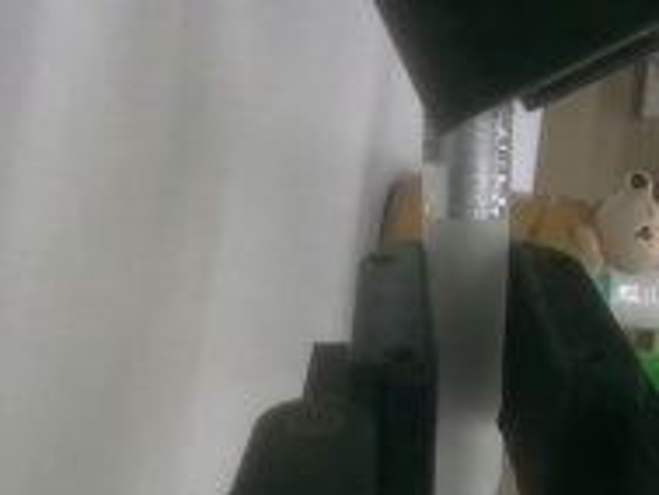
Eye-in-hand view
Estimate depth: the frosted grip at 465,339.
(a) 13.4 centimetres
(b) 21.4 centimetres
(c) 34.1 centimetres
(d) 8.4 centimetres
(d) 8.4 centimetres
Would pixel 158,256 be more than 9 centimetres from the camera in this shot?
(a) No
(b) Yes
(b) Yes
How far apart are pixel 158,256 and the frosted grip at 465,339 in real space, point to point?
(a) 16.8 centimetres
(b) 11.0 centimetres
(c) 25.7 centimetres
(b) 11.0 centimetres
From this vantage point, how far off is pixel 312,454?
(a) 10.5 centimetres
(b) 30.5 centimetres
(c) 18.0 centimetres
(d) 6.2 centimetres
(d) 6.2 centimetres
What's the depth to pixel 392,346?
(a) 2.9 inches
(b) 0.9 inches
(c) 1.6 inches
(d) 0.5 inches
(a) 2.9 inches
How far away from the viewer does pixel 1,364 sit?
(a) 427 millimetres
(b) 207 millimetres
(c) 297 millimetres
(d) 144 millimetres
(d) 144 millimetres
